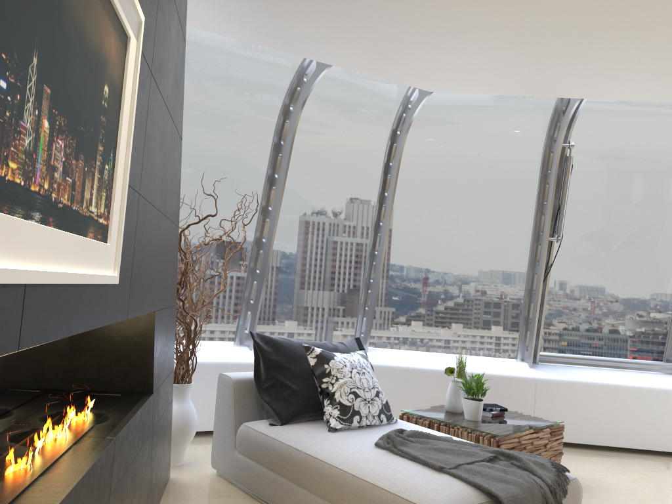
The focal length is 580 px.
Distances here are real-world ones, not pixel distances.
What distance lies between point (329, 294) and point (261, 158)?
1.56m

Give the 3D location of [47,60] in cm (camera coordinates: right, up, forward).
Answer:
(-52, 35, 105)

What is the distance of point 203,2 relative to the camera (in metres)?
3.35

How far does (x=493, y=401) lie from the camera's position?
5.55m

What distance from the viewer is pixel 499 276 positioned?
19.3 feet

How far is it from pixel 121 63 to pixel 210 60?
10.6ft

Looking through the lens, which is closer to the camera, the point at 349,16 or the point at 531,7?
the point at 531,7

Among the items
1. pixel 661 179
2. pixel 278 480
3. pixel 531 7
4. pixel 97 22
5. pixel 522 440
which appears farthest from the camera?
pixel 661 179

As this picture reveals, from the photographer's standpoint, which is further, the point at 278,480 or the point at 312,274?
the point at 312,274

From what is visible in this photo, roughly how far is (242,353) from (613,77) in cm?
368

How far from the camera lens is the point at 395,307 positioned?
6.07 m

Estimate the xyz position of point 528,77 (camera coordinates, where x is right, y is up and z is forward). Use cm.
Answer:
(135, 122, 409)

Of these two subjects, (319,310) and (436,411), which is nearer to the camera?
(436,411)

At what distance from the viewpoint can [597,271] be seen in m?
5.79

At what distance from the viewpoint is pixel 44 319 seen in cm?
117

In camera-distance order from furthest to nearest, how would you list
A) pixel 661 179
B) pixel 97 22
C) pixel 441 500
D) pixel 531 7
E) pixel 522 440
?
1. pixel 661 179
2. pixel 522 440
3. pixel 531 7
4. pixel 441 500
5. pixel 97 22

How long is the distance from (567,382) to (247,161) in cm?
363

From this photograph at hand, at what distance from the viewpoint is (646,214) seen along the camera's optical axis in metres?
5.63

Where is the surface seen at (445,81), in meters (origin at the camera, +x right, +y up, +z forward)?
(0.81, 1.25, 4.27)

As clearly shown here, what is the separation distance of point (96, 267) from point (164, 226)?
3.98ft

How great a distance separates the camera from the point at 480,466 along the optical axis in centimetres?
295

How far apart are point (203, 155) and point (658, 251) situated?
4422 millimetres

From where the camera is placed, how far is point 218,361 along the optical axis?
4.98 meters
